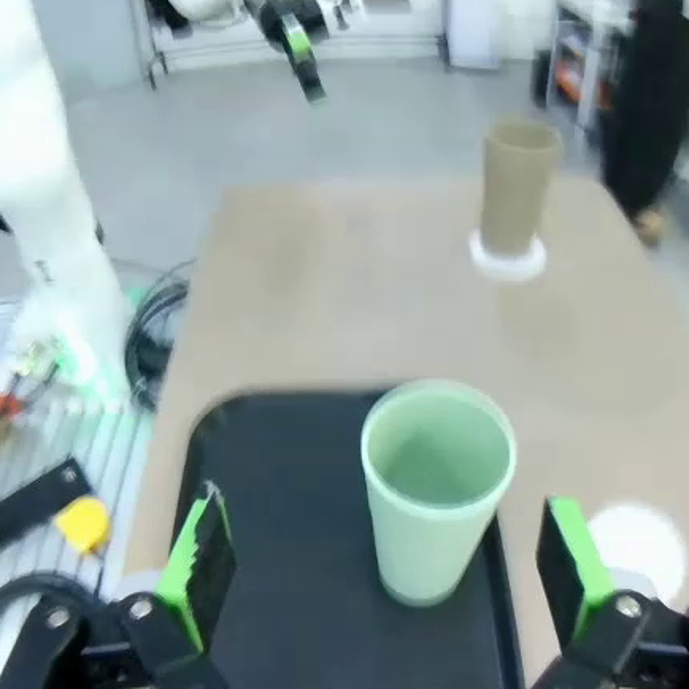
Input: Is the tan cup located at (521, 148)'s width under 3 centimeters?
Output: no
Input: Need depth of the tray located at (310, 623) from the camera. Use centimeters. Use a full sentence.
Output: The distance from the camera to the tray located at (310, 623) is 39.3 centimeters.
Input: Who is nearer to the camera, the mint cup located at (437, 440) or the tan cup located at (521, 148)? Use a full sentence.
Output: Between the mint cup located at (437, 440) and the tan cup located at (521, 148), the one closer to the camera is the mint cup.
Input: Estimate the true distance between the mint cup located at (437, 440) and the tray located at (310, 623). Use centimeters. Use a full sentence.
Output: The mint cup located at (437, 440) and the tray located at (310, 623) sit about 17.0 centimeters from each other.
